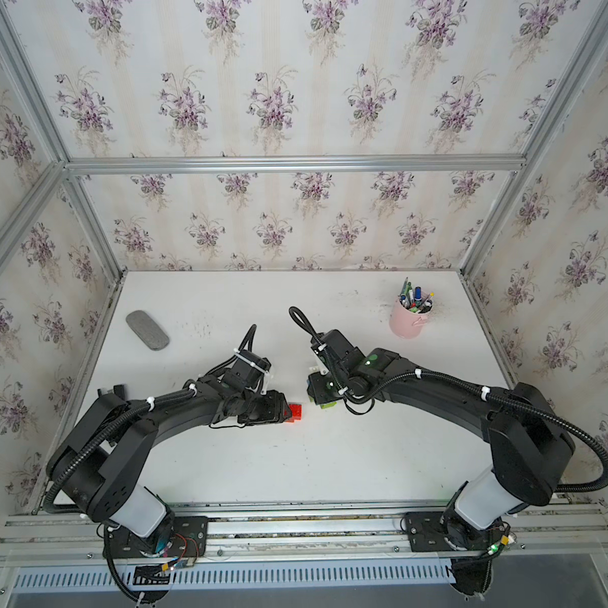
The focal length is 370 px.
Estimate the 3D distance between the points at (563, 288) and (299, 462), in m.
0.74
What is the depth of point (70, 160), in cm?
94.0
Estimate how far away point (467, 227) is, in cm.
114.5
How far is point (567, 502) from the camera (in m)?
0.81
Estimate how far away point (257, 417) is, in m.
0.78
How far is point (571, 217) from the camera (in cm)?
86.0
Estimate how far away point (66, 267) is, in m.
0.99
